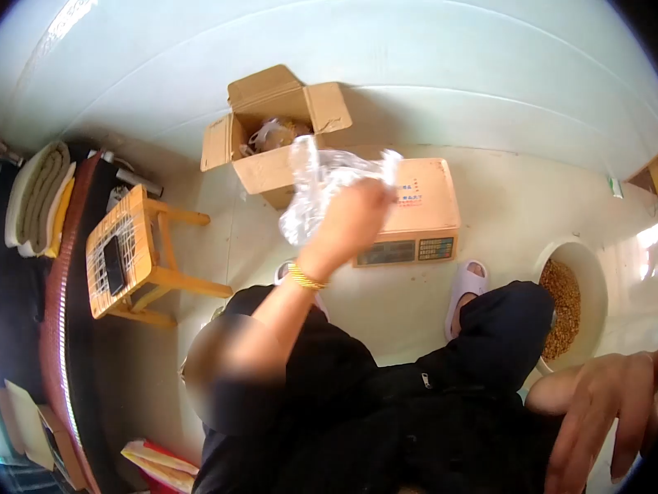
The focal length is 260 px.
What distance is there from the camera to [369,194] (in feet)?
0.950

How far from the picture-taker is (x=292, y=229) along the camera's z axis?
418mm

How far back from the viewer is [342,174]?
1.327 feet

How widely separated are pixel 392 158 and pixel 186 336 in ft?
3.169

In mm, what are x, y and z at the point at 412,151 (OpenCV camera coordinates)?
(305, -345, 842)

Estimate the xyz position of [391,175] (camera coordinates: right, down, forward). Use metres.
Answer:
(0.077, -0.087, 0.296)

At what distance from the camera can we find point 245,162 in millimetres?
570

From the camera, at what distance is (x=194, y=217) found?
85.6 centimetres

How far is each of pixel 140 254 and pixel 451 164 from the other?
1009mm

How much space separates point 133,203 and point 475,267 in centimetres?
103.3

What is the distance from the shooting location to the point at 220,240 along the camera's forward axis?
903 mm

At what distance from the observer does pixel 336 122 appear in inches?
21.69

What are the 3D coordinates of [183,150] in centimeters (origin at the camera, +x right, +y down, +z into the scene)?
(-62.0, -42.5, 91.1)

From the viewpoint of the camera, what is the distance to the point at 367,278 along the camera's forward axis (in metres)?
0.764

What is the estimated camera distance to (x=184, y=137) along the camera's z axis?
2.958 feet

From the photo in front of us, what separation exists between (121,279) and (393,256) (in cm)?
76.7
